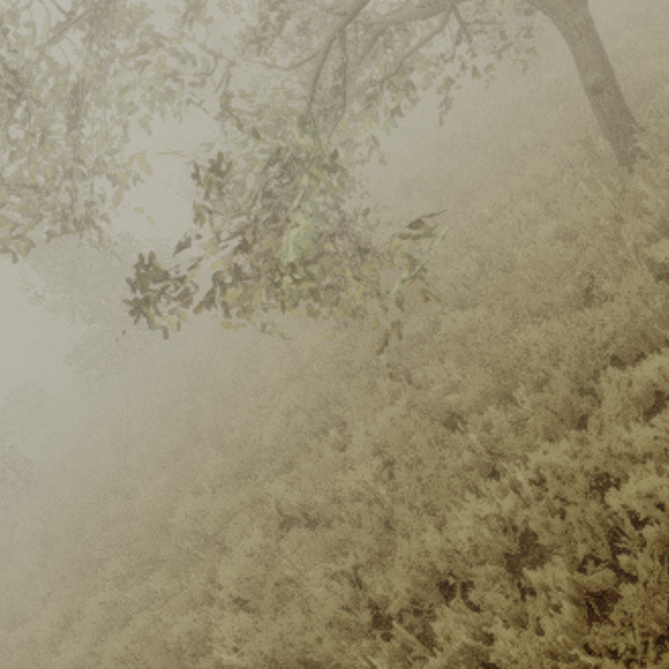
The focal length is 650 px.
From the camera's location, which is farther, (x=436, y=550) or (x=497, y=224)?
(x=497, y=224)

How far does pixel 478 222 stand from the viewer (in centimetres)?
1058

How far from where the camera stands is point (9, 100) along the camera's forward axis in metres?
6.66

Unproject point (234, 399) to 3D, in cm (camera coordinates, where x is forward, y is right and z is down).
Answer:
(1319, -193, 135)

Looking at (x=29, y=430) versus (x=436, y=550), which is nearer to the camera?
(x=436, y=550)

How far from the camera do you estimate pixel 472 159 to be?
1324 centimetres

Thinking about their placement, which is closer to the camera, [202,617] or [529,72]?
[202,617]

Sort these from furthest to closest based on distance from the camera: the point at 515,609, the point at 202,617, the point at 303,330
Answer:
1. the point at 303,330
2. the point at 202,617
3. the point at 515,609

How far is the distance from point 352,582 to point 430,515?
45.9 inches

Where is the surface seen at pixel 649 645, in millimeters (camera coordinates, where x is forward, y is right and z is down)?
(3542, 1858, 1838)

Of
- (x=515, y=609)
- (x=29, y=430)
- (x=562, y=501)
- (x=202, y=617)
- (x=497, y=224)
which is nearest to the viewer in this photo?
(x=515, y=609)

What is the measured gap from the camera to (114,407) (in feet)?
68.5

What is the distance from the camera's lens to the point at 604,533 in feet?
13.9

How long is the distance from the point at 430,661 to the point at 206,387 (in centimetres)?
999

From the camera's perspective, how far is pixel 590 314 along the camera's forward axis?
19.3ft

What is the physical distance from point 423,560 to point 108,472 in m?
12.8

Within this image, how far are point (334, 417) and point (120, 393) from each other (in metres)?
13.8

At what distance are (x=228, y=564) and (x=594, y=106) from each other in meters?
7.12

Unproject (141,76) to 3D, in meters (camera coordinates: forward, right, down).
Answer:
(8.16, -2.22, -2.99)

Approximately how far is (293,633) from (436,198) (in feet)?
30.9

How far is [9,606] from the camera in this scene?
13.5 m
